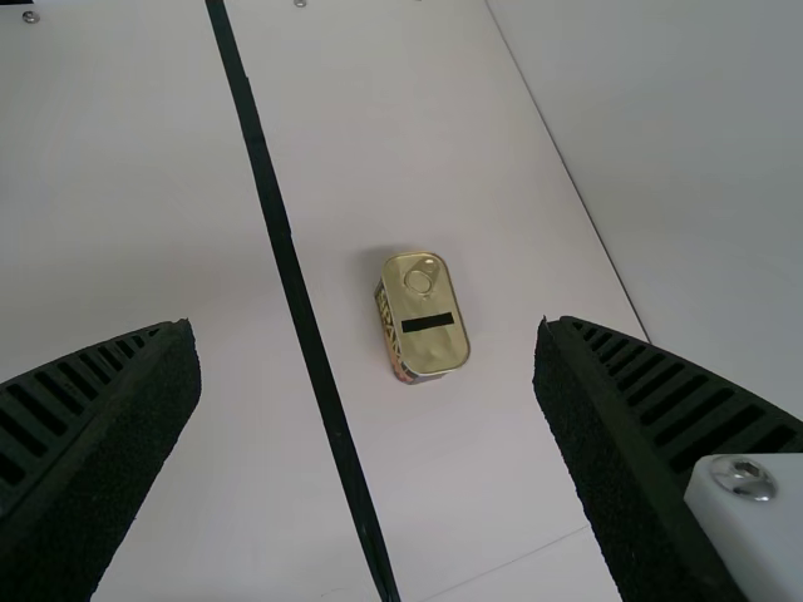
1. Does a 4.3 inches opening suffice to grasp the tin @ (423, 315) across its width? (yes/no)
Yes.
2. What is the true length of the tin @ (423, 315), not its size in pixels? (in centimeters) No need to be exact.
10 centimeters.
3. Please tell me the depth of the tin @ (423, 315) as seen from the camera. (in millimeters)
388 millimeters.
